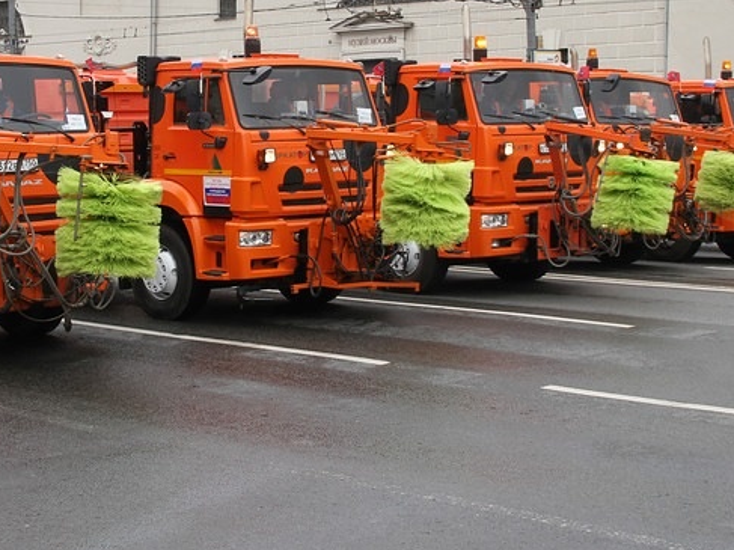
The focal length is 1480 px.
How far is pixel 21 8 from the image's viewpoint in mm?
53426

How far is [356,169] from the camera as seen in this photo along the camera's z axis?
14.3 meters

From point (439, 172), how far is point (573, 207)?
3.87m

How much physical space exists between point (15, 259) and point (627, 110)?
33.3 feet

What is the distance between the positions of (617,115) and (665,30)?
18815 mm

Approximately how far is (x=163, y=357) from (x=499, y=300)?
202 inches

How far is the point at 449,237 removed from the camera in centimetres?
1364

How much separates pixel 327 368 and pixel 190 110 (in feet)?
13.2

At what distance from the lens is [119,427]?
30.3ft

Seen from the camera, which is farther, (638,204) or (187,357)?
(638,204)

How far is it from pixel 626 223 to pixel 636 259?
15.4 feet

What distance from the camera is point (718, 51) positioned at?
36396mm

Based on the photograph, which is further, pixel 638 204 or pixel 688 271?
pixel 688 271

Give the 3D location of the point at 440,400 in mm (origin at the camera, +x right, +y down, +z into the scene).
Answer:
(497, 845, 10114)

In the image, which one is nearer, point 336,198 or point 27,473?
point 27,473

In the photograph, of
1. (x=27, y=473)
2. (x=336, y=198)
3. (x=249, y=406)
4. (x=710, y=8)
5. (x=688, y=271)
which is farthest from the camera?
(x=710, y=8)

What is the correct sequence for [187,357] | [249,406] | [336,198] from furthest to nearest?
[336,198] > [187,357] > [249,406]

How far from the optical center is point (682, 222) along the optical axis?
19228 mm

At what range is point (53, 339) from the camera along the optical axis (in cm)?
1296

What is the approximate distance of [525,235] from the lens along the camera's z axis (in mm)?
16917

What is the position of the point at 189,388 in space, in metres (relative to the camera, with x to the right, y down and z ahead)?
(-1.27, 0.81, 10.60)

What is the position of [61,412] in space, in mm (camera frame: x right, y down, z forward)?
(-2014, 903, 9734)

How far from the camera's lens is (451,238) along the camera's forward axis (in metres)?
13.7
